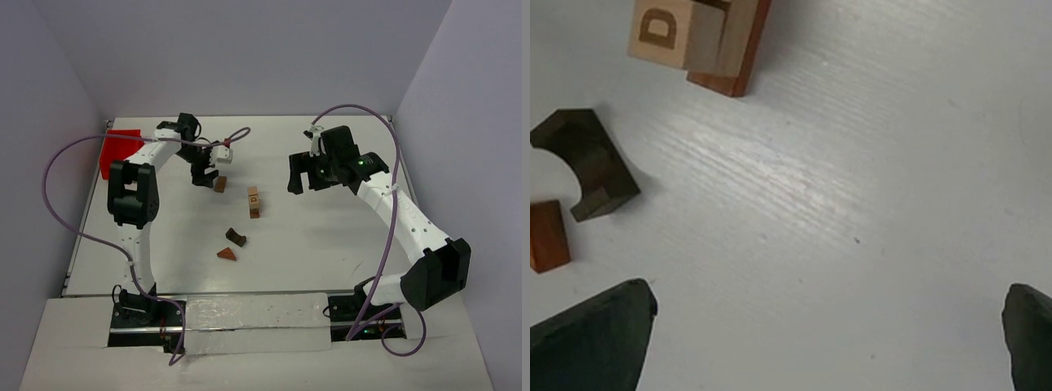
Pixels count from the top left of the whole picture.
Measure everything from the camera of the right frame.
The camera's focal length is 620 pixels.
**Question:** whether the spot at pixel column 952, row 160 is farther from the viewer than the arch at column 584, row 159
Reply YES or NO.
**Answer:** NO.

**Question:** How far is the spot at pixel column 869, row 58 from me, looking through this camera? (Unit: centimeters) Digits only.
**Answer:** 32

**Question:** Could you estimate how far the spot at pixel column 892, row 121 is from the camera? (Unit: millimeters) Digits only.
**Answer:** 325

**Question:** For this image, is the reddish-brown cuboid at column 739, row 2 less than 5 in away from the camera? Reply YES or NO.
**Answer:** NO.

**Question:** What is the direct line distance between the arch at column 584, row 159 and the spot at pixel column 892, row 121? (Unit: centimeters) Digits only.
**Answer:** 19

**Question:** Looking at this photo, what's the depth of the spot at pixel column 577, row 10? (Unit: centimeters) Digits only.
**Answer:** 38

